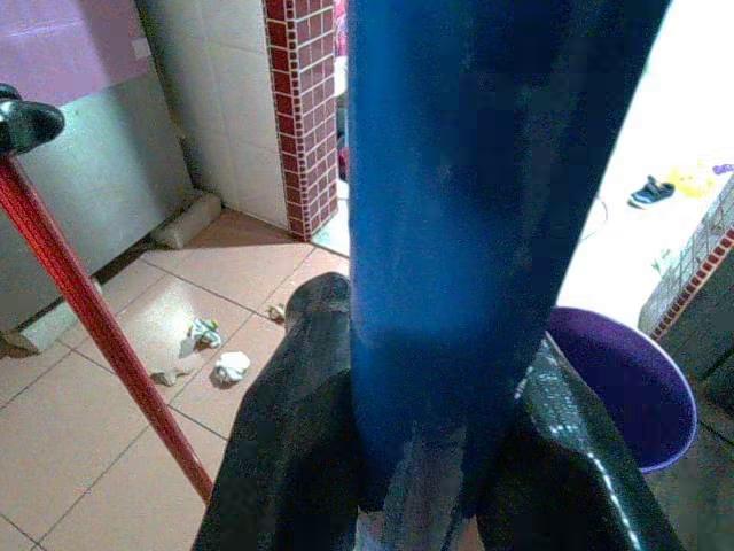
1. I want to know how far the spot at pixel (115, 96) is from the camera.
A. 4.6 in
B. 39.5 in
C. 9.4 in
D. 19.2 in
B. 39.5 in
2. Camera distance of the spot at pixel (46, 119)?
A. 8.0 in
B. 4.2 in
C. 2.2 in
A. 8.0 in
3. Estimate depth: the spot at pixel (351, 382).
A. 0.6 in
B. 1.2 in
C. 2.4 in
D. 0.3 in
C. 2.4 in
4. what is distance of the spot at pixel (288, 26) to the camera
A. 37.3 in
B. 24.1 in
A. 37.3 in
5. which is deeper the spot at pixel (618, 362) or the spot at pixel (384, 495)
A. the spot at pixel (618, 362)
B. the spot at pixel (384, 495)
A. the spot at pixel (618, 362)
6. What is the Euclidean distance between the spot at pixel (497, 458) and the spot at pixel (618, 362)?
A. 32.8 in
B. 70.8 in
A. 32.8 in
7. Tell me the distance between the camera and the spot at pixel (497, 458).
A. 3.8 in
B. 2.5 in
B. 2.5 in
